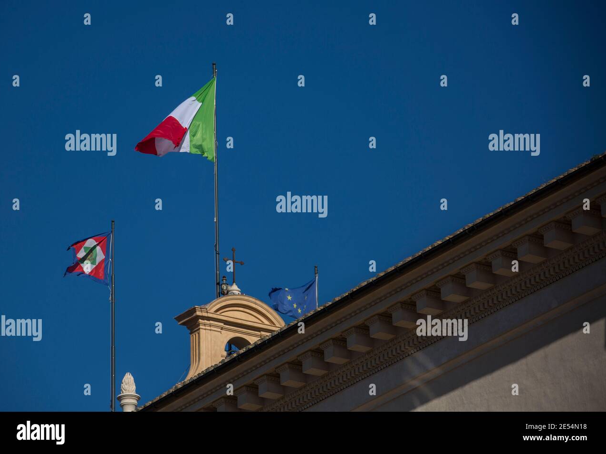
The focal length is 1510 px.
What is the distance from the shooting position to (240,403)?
2725 centimetres

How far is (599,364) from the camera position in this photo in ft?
74.4

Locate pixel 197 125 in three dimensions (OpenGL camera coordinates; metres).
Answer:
(-2.72, 2.62, -38.81)

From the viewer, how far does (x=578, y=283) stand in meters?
23.2

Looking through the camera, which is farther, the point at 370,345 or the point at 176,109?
the point at 176,109

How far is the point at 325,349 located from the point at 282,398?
4.70 feet

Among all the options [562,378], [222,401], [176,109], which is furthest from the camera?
[176,109]

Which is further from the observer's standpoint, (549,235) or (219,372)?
(219,372)

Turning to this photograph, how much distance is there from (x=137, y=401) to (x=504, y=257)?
11692 mm

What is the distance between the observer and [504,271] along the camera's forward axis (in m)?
23.9

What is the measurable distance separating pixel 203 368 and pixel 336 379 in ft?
23.2

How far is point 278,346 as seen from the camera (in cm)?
2673

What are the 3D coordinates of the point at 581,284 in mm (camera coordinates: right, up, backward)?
(4260, -885, -23160)

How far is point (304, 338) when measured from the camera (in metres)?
26.4

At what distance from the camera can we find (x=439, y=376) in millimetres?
24658

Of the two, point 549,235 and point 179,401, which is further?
point 179,401

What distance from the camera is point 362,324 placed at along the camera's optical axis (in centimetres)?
2556

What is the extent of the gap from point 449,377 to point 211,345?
32.0ft

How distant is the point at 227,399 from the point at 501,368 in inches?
234

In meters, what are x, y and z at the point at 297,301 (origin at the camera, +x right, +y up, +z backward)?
(-0.14, -1.89, -38.41)

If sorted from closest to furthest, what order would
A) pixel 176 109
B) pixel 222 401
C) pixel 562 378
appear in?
pixel 562 378 → pixel 222 401 → pixel 176 109
